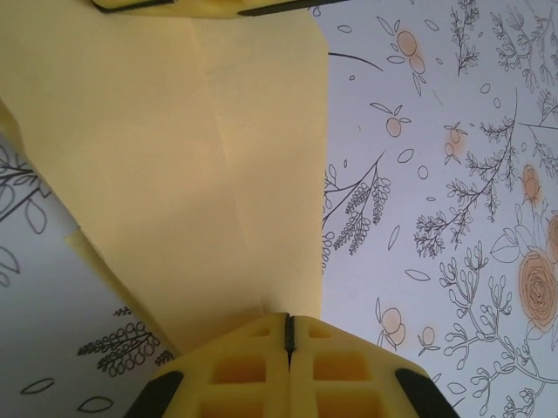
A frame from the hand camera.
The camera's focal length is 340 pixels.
What's the distance between the sheet at (192,174) and the point at (88,296) in cm? A rough figure will do.

4

What's the distance between the point at (17,206) and the point at (341,192) in cm? A rough figure will do.

9

What's the distance between the point at (466,165) and the point at (114,385) in cm? A rough figure will do.

16

What's the distance between the point at (403,134) and the point at (531,265) in cm? A rough figure will do.

10

How much distance separates the camera from the sheet at (192,174) in cm? A rough figure will do.

9

Quick one: depth of the point at (114,385) in cm? A rough figure will do.

8

Which of these is closer to the viewer: the point at (466,165) or the point at (88,296)?

point at (88,296)

